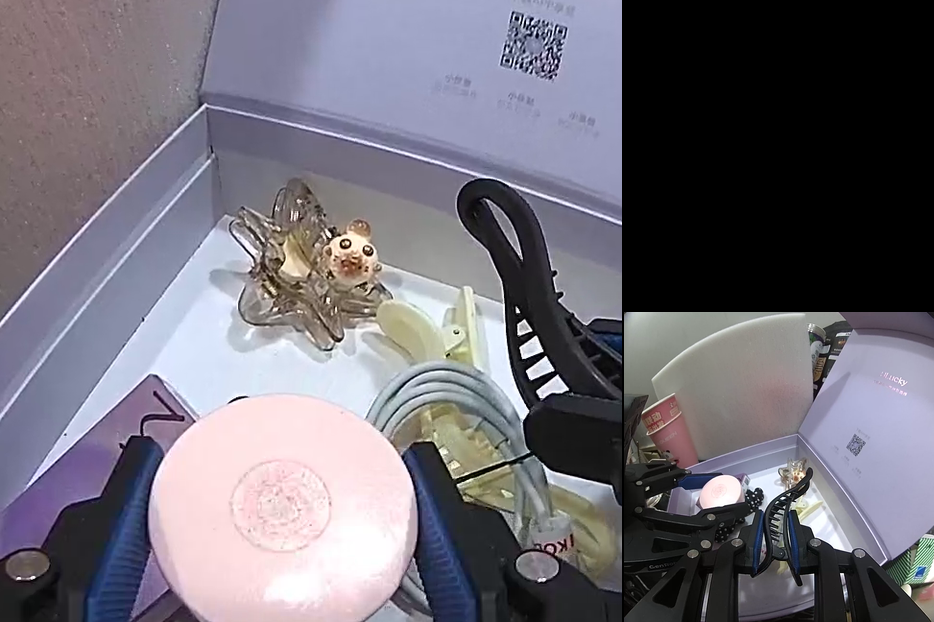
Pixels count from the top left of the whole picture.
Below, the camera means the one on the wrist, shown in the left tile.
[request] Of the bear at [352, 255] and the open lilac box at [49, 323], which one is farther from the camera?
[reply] the bear
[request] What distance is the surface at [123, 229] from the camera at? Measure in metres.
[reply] 0.184 metres
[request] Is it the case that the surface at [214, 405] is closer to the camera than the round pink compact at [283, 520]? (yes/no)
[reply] no
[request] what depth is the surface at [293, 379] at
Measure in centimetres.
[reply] 19.8 centimetres
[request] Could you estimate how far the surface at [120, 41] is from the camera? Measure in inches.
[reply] 6.6 inches
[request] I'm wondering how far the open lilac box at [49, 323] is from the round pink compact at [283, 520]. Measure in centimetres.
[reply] 10.1 centimetres
